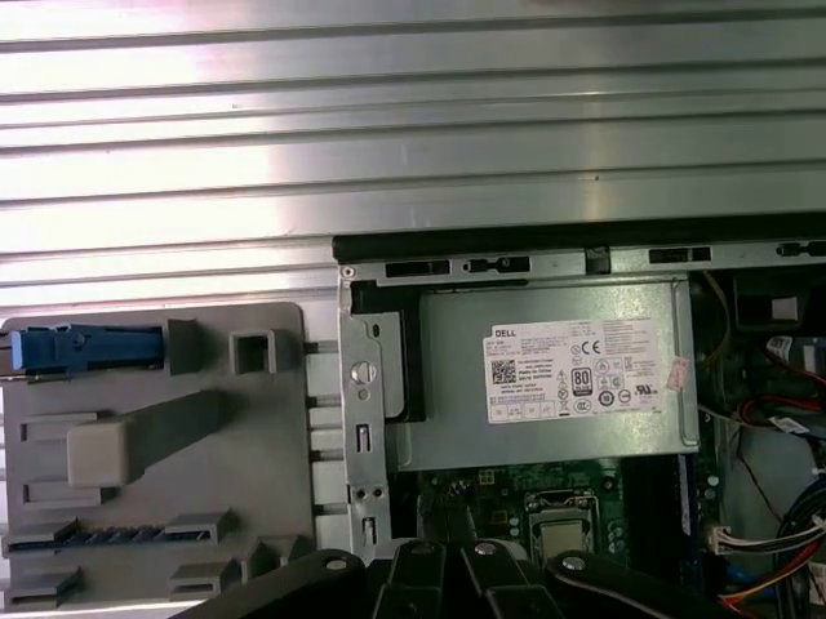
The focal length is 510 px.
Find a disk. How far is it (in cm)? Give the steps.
Position in the image: (78, 350)
Edge pixels: (85, 325), (88, 370)
Apparent size = √((88 − 85)² + (370 − 325)²) = 45 px
Real size ≈ 2.3 cm
Depth = focal length × real size ÷ apparent size = 510 × 2.3 ÷ 45 = 26.1 cm
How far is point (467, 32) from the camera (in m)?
0.382
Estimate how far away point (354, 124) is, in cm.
38.0
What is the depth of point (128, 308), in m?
0.376
